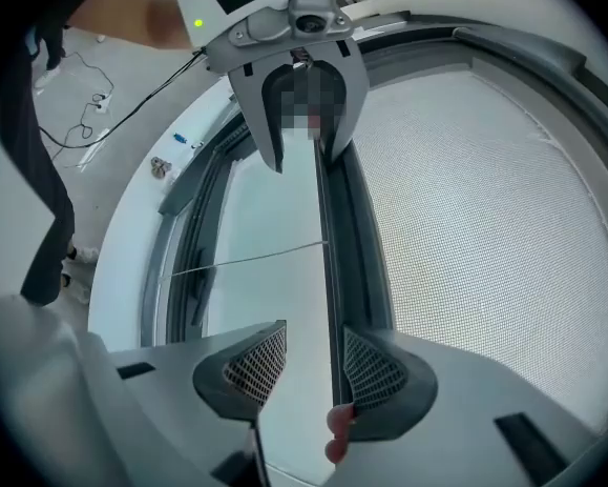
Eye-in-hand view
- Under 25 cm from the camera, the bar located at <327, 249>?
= Yep
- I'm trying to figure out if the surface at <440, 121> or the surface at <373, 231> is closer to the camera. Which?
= surface at <373, 231>
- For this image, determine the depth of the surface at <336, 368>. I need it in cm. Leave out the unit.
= 9.0
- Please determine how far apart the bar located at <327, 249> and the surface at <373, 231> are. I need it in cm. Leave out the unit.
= 3.7
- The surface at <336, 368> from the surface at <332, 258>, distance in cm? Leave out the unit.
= 7.8
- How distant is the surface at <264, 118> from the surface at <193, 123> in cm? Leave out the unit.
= 157.8
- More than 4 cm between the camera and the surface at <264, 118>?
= Yep
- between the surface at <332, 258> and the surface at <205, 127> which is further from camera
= surface at <205, 127>
